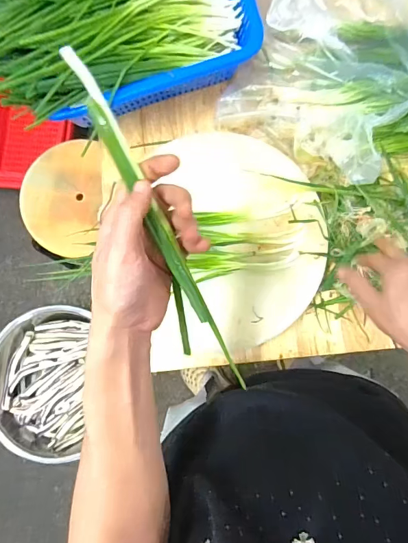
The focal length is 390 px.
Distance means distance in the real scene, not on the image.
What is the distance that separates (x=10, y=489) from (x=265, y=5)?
1659mm

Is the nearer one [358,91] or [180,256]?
[180,256]

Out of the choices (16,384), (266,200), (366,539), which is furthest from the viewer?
(16,384)

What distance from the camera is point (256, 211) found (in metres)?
0.644

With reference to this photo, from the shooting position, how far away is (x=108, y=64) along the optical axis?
578mm

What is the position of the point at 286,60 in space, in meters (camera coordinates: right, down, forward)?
(0.144, -0.367, 0.672)

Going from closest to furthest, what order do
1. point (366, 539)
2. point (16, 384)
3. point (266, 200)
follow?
point (366, 539) → point (266, 200) → point (16, 384)

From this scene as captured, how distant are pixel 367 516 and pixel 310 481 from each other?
0.057 meters

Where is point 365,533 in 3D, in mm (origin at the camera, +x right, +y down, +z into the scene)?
(110, 177, 263)

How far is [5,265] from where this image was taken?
1469 millimetres

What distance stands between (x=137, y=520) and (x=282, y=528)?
0.119 metres

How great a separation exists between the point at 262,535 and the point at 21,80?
61.6 centimetres

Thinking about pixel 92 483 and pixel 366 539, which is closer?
pixel 366 539

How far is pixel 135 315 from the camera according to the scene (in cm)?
31.0

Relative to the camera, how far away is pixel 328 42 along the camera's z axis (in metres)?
0.665

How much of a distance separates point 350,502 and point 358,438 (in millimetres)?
75

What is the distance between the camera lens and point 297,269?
627mm

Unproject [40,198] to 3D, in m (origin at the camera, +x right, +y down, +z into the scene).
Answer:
(-0.429, -0.192, 1.031)

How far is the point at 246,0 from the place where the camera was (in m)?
0.614

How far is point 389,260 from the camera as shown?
433 mm

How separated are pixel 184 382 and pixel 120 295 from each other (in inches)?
44.26

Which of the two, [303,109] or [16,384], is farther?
[16,384]

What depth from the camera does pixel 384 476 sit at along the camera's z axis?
0.297 metres
